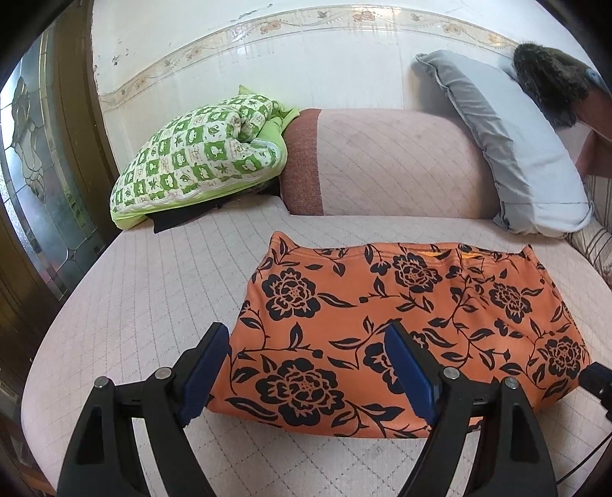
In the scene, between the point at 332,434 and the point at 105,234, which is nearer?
the point at 332,434

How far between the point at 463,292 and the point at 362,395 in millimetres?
196

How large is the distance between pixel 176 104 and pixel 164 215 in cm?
47.9

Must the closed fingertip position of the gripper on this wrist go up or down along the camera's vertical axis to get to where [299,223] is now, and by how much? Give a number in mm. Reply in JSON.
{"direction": "up", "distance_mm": 118}

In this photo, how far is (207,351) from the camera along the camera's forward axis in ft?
0.286

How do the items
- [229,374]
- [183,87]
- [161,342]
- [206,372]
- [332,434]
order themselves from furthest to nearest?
1. [183,87]
2. [161,342]
3. [229,374]
4. [332,434]
5. [206,372]

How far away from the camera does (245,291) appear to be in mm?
355

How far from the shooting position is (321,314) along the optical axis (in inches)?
10.89

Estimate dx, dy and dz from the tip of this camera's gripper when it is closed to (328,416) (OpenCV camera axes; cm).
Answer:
(2.1, 10.0, 4.4)

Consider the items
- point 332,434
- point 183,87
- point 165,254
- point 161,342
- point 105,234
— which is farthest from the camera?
point 105,234

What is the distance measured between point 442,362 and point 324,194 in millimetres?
418

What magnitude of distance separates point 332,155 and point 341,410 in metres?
0.473

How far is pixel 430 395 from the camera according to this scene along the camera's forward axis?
0.209 ft

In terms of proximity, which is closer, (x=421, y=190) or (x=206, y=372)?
(x=206, y=372)

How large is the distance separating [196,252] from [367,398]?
1.346ft

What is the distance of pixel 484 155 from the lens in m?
0.369

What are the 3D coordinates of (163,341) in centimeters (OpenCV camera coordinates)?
(-20.8, 11.6, 28.7)

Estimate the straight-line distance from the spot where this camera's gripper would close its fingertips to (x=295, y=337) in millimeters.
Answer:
133

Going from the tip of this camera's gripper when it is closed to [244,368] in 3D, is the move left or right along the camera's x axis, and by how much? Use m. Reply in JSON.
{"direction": "left", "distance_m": 0.059}

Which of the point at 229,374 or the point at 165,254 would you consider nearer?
the point at 229,374

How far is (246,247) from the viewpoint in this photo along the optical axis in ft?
1.457

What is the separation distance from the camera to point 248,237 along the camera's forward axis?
46.8 centimetres

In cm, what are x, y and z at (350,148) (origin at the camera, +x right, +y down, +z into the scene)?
(10.1, -25.2, 46.8)

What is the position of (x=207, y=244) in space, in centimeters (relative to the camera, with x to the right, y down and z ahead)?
(-20.4, -3.7, 46.1)

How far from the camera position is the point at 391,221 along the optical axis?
47.8 centimetres

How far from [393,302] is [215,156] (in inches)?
14.97

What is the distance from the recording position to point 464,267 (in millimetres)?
303
